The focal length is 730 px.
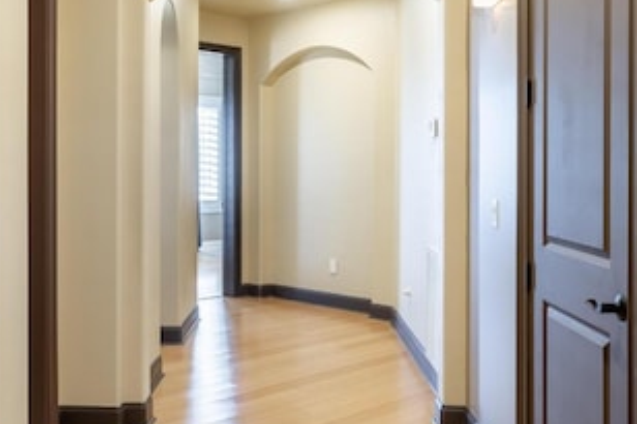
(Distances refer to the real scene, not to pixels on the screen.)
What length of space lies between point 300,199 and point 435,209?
2.62m

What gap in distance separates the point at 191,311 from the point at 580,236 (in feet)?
13.1

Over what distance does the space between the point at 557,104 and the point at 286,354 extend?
3104mm

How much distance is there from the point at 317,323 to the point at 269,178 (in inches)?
67.1

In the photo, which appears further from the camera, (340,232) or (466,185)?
(340,232)

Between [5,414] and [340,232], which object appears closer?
[5,414]

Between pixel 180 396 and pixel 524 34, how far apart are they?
8.70ft

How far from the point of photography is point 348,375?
178 inches

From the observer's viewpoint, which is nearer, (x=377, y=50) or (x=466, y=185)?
(x=466, y=185)

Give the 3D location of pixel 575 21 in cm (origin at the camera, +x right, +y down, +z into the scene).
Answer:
(75, -56, 217)

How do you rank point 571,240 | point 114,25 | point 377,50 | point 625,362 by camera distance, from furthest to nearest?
point 377,50 > point 114,25 > point 571,240 > point 625,362

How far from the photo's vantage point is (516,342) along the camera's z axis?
2773mm

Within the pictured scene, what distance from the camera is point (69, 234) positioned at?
3337mm

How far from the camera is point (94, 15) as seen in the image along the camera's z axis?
326 cm

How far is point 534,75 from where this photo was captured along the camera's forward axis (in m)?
2.54

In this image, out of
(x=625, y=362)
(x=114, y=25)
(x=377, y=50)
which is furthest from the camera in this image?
(x=377, y=50)

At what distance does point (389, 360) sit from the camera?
4.88 meters

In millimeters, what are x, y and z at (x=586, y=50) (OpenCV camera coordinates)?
(753, -460, 2099)

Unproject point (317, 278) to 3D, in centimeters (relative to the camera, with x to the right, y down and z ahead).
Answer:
(-2, 60, 674)

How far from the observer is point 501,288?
2.95m

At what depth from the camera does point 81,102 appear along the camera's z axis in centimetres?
329

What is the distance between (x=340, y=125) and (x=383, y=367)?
2.48 meters

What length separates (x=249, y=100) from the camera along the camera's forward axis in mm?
6956
